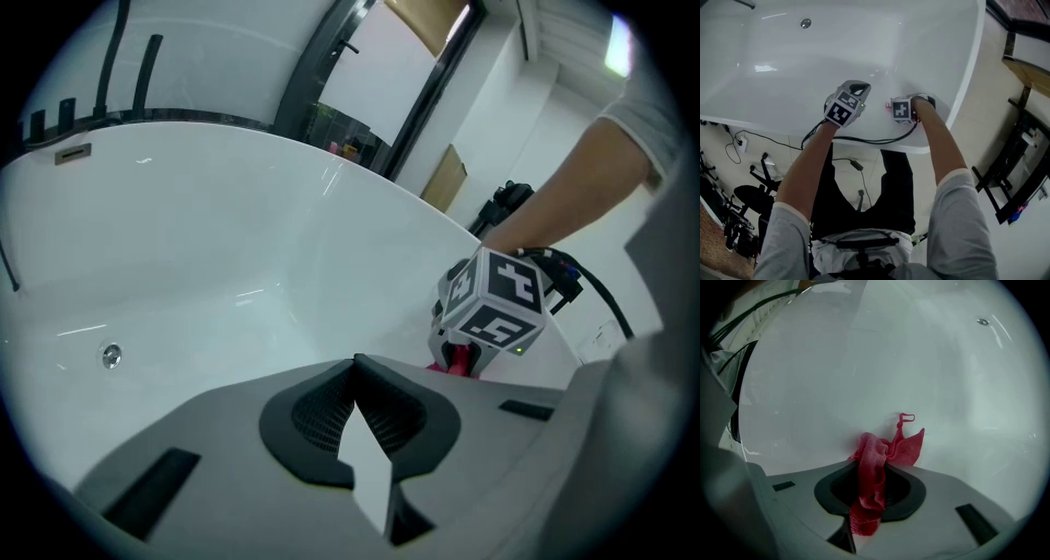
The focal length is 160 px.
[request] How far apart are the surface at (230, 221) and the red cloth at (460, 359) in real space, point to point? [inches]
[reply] about 21.6 in
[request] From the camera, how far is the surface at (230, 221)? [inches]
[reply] about 13.1 in
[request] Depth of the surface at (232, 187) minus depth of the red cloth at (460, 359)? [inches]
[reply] about 2.8 in
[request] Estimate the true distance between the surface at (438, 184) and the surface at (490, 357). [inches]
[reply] about 48.1 in
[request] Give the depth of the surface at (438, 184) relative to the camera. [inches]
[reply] about 39.6 in
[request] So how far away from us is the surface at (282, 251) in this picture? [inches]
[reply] about 18.4 in
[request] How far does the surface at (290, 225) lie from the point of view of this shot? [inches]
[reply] about 17.2 in
